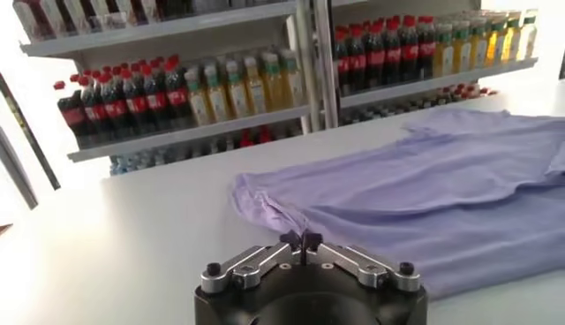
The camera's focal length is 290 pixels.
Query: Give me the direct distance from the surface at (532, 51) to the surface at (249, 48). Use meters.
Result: 1.197m
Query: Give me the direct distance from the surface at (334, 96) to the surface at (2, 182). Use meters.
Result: 1.934m
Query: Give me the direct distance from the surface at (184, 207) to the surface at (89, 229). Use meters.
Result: 0.130m
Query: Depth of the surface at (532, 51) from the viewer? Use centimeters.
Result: 119.5cm
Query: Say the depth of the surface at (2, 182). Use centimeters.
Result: 166.0cm
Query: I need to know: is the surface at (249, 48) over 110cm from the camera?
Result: yes
